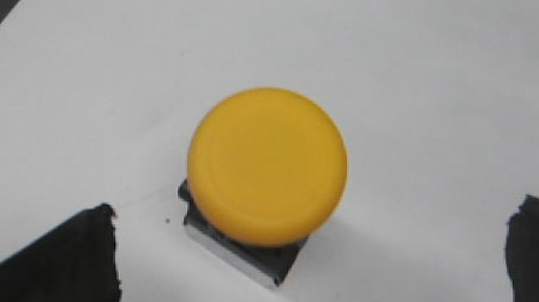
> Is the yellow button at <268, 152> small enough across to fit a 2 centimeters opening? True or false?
false
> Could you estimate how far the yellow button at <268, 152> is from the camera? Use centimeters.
14.0 centimeters
